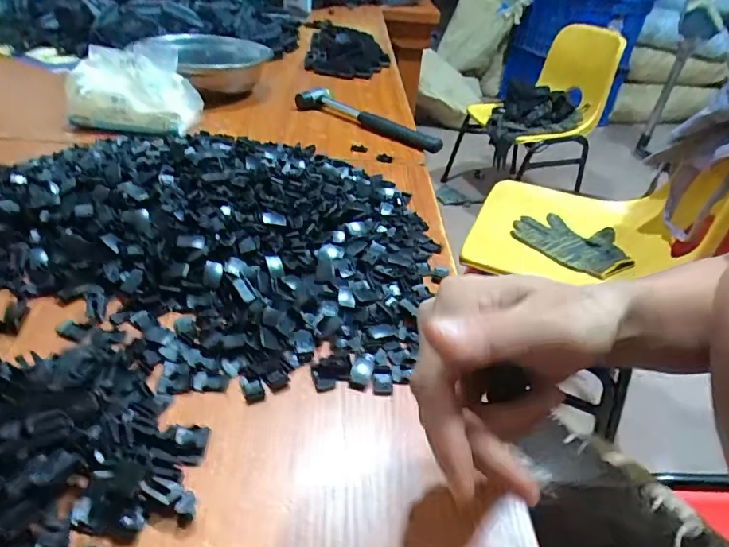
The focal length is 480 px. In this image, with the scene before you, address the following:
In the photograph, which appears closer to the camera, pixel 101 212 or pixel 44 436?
pixel 44 436

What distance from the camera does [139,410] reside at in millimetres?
262

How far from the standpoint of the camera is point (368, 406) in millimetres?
285

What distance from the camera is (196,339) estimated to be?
0.312 meters

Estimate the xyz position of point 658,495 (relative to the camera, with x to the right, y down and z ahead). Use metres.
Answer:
(0.167, 0.126, 0.270)

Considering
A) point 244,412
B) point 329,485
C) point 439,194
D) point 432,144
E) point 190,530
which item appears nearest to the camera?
point 190,530

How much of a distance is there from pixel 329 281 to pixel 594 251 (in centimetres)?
63.5

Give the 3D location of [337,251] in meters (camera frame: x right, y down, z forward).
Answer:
(-0.022, -0.018, 0.391)

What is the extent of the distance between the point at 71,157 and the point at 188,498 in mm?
359

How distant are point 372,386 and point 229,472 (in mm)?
95

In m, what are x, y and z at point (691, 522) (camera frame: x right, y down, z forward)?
(0.175, 0.133, 0.254)

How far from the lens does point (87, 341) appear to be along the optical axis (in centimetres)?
30.5

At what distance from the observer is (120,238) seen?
14.29 inches

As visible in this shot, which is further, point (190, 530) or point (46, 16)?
point (46, 16)

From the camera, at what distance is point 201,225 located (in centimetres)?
37.2

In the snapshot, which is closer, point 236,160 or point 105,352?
point 105,352

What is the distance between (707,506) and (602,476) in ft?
0.754

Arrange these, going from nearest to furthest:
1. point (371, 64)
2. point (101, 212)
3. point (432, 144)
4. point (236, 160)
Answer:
point (101, 212)
point (236, 160)
point (432, 144)
point (371, 64)

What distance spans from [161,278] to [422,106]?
6.529ft

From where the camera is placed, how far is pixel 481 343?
0.518ft

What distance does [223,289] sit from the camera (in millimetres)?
340

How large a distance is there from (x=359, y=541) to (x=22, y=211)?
1.167ft

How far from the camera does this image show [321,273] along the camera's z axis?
0.363m
